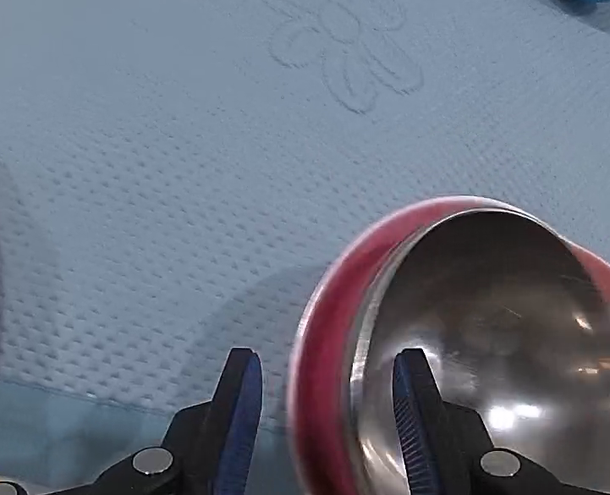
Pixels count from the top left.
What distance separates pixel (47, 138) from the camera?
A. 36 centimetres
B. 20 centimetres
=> B. 20 centimetres
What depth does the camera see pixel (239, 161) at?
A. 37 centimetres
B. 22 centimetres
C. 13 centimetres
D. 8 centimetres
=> B. 22 centimetres
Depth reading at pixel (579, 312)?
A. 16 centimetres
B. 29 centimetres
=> A. 16 centimetres
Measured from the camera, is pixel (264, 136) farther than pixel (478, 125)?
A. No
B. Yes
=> A. No
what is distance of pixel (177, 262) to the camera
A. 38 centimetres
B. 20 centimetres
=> B. 20 centimetres
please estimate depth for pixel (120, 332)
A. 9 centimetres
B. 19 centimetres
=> B. 19 centimetres
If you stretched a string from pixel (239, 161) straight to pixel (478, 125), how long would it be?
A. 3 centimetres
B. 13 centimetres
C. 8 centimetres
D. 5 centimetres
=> B. 13 centimetres
